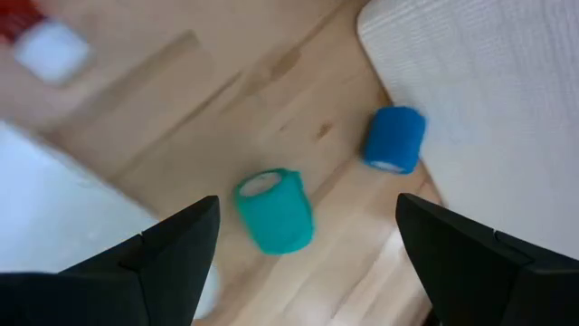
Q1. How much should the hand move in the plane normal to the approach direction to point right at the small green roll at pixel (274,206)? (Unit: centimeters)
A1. 2.0 centimeters left, 4.3 centimeters down

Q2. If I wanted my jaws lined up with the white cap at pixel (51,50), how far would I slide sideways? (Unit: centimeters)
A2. 13.1 centimeters left

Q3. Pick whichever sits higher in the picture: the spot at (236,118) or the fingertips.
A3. the spot at (236,118)

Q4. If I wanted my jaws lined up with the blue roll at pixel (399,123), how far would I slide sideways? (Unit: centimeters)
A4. 8.7 centimeters right

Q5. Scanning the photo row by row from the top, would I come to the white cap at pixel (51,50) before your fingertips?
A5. yes

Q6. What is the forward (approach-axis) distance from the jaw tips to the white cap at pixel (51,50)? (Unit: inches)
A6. 2.5 inches

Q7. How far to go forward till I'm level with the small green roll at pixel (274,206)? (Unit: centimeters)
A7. 8.3 centimeters

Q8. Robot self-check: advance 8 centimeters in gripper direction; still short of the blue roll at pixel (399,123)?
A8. yes

